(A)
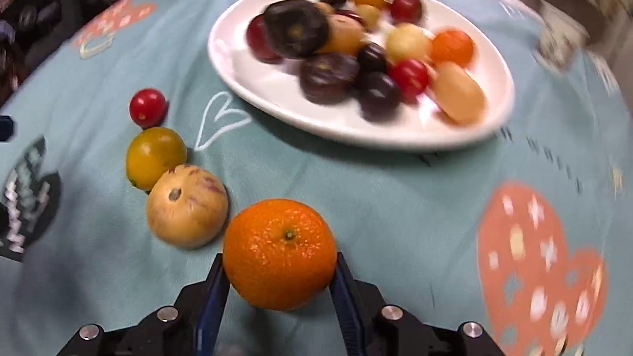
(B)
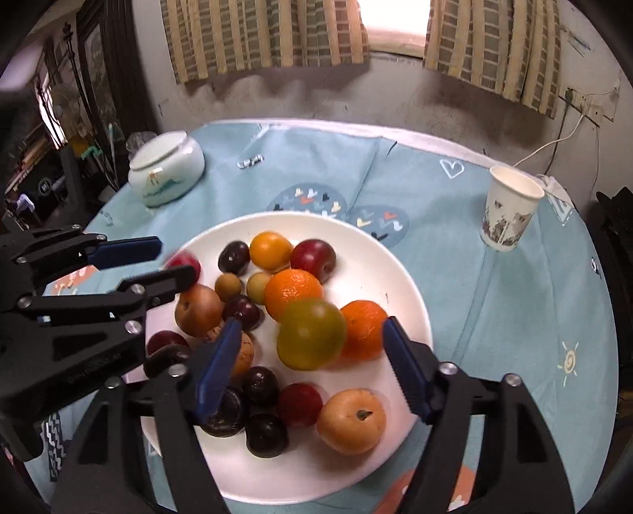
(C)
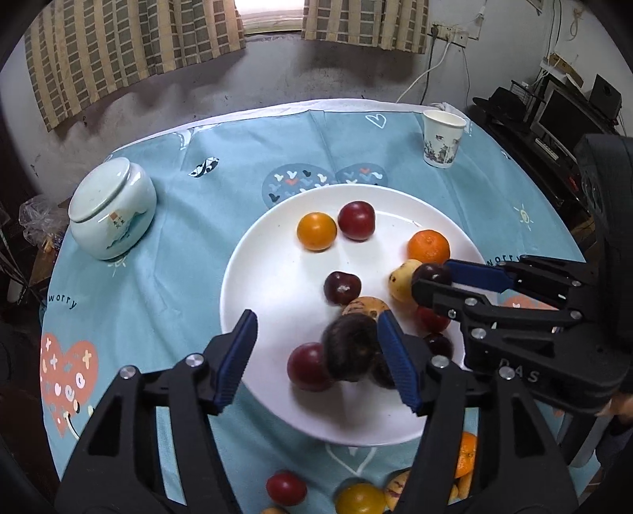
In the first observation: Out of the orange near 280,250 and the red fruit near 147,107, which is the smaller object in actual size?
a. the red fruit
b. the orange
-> a. the red fruit
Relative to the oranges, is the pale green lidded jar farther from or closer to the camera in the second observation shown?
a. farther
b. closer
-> a. farther
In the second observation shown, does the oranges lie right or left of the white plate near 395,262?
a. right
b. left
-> b. left
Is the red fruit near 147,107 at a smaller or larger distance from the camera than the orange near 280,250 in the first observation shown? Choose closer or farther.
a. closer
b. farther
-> b. farther
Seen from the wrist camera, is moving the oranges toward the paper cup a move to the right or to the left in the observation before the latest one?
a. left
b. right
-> b. right
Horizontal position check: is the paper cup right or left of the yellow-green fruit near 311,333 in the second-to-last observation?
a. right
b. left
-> a. right
